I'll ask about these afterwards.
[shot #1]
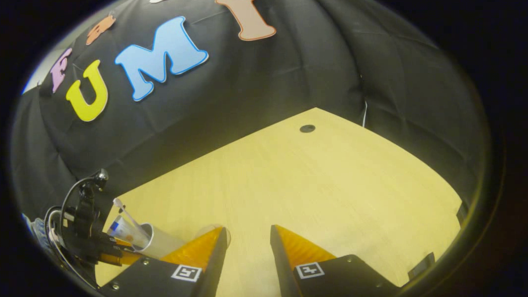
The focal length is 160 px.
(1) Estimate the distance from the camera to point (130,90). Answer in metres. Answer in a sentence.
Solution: Point (130,90) sits about 0.442 meters away.
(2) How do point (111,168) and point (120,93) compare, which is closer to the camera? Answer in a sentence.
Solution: It's point (120,93).
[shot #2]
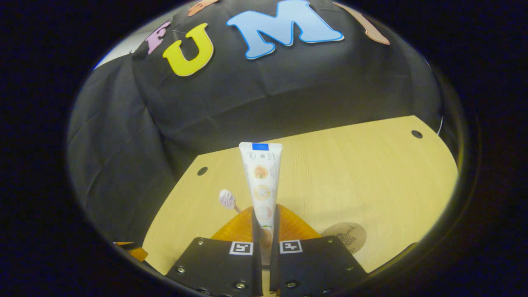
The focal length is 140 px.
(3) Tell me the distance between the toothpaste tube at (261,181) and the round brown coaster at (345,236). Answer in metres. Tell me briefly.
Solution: About 0.200 meters apart.
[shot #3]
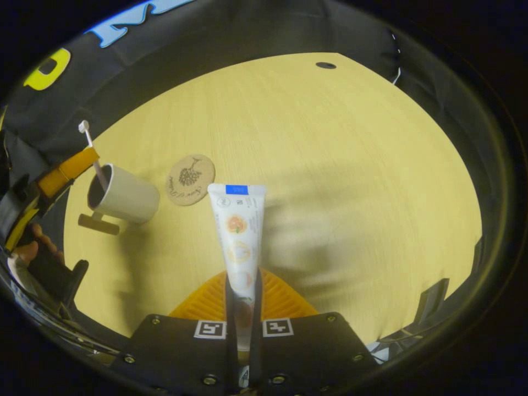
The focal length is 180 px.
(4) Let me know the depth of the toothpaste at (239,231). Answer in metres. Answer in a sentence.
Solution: That's 0.122 meters.
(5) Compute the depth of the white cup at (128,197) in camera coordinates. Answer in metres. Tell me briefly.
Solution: 0.196 meters, roughly.
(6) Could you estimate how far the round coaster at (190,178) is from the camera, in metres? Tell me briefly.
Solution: Maybe 0.258 meters.
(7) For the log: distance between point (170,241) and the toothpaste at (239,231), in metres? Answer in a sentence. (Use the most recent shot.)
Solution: The distance is about 0.167 meters.
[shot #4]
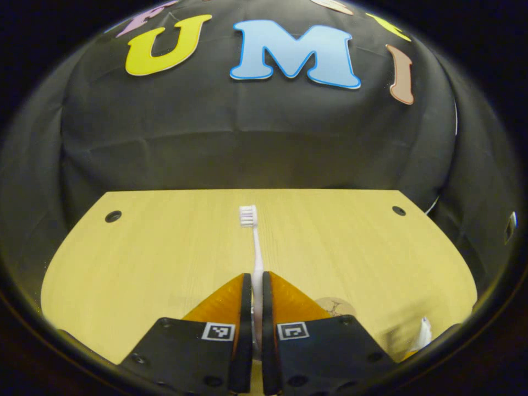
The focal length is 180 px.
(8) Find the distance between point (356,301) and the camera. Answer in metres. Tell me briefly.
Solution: Roughly 0.218 meters from the viewpoint.
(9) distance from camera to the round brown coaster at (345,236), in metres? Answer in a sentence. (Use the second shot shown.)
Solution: That's 0.152 meters.
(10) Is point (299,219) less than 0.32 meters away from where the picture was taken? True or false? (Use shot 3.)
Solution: True.
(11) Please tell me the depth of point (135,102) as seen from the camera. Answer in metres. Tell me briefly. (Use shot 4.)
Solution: About 0.395 meters from the camera.
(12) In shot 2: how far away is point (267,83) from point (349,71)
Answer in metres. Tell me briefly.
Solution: About 0.311 meters apart.
